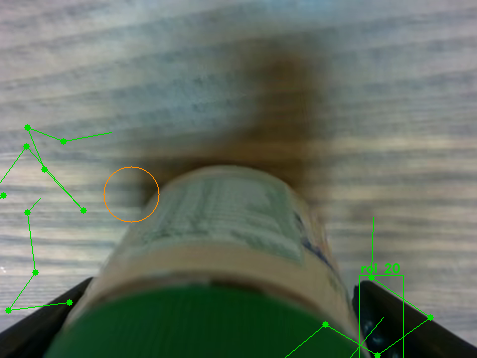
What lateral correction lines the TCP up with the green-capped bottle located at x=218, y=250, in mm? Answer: 3 mm left
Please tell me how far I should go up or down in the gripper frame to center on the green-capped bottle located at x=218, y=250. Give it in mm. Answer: 28 mm up
